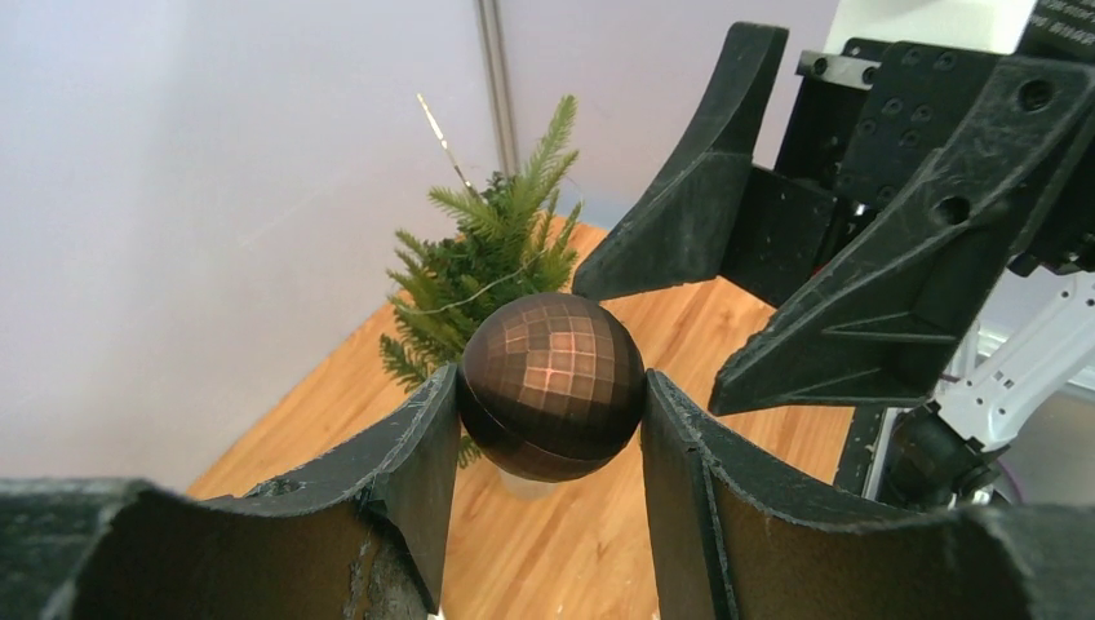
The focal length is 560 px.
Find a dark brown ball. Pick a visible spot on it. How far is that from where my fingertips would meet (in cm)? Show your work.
Where the fingertips would meet: pixel (552, 380), depth: about 14.9 cm
Dark brown ball: pixel (553, 386), depth: about 12.3 cm
Forward = object depth - fingertip depth = 12.3 - 14.9 = -2.6 cm
Right of the fingertips: about 0.0 cm
Down from the fingertips: about -0.2 cm
Distance = sqrt(forward^2 + right^2 + down^2) = sqrt((-2.6)^2 + 0.0^2 + (-0.2)^2) = 2.6 cm
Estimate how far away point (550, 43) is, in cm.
87.6
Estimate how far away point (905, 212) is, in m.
0.15
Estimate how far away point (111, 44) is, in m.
0.50
